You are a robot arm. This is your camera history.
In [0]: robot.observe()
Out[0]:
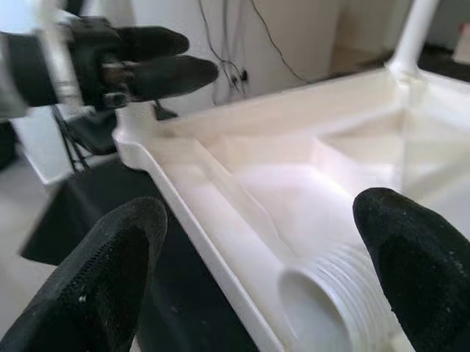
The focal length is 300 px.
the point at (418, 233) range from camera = 6.8 centimetres
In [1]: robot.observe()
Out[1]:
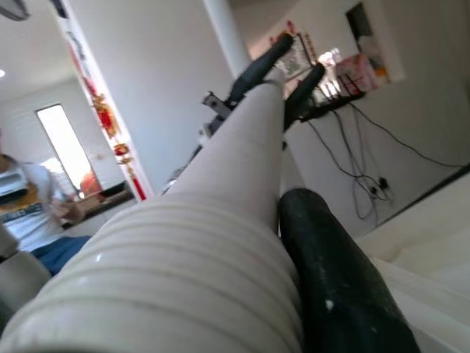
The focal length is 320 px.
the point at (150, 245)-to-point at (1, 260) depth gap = 36.3 centimetres
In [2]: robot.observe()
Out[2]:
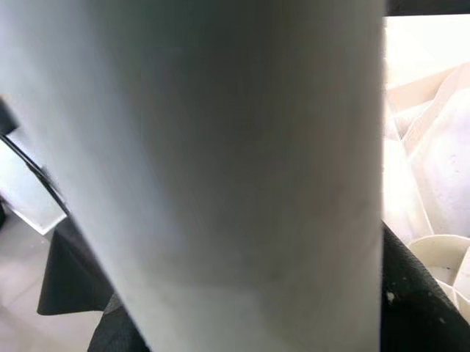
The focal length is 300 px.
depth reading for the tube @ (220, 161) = 5.0 centimetres
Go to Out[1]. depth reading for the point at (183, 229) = 7.2 centimetres
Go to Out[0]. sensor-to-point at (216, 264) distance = 20.9 centimetres
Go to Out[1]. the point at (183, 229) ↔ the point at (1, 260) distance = 48.1 centimetres
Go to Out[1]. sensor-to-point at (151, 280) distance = 6.1 centimetres
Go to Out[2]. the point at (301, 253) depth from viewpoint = 5.6 centimetres
